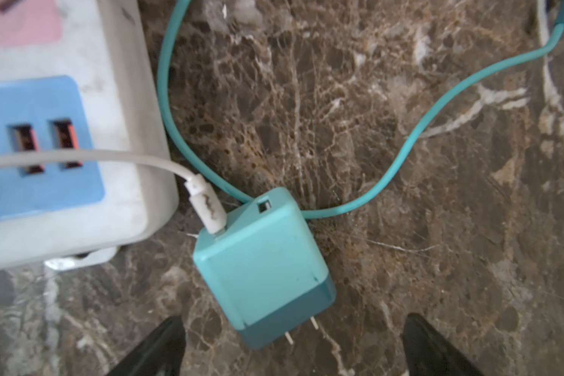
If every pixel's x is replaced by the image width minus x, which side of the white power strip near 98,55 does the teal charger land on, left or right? left
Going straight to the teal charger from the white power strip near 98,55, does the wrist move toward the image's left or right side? right
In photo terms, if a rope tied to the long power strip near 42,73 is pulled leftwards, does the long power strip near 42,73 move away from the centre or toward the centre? away from the centre
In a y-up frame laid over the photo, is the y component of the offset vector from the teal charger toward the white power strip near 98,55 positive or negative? positive
